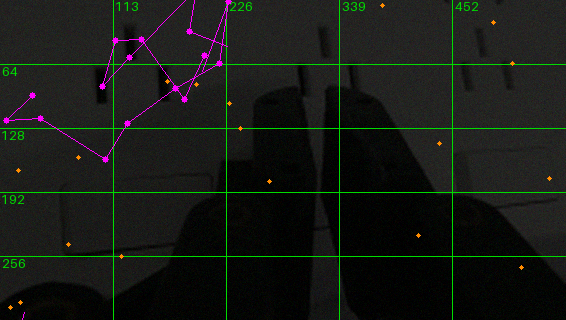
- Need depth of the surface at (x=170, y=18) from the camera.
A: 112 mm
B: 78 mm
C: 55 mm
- A: 112 mm
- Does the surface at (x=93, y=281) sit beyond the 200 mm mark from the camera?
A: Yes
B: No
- B: No
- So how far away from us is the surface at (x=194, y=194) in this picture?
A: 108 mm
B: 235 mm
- A: 108 mm
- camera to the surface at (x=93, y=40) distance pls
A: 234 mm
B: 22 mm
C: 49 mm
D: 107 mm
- D: 107 mm
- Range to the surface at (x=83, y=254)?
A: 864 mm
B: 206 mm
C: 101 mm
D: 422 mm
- C: 101 mm
